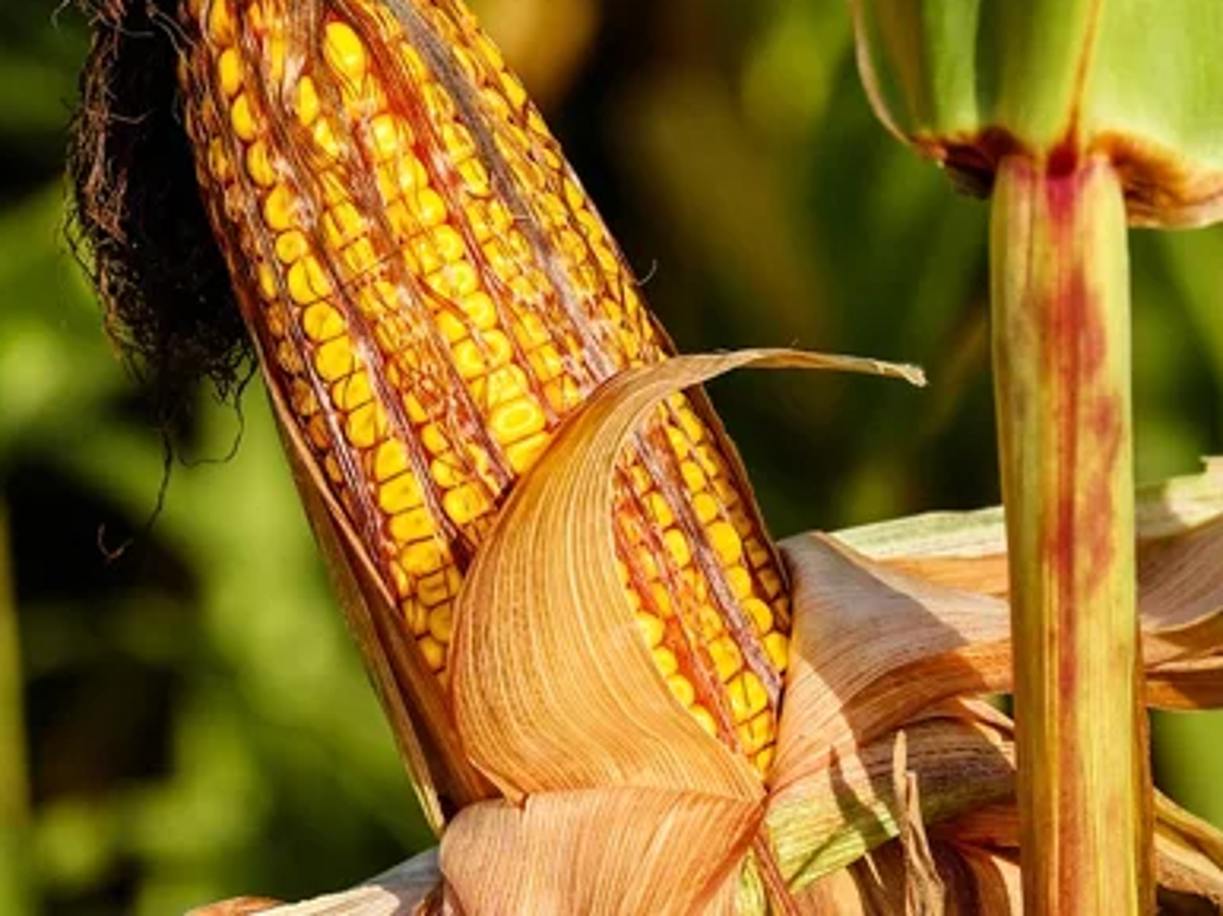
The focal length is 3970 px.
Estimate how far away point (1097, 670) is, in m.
0.589
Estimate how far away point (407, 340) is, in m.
0.633
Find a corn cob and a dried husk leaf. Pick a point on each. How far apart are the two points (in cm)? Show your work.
Corn cob: at (454, 302), depth ~ 63.6 cm
Dried husk leaf: at (581, 622), depth ~ 62.2 cm
Offset in the image plane ~ 5.4 cm
Depth offset = 63.6 - 62.2 = 1.4 cm
Straight-line distance = sqrt(offset in the image plane**2 + depth offset**2) = sqrt(5.4**2 + 1.4**2) = 5.6 cm
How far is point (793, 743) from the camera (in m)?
0.645
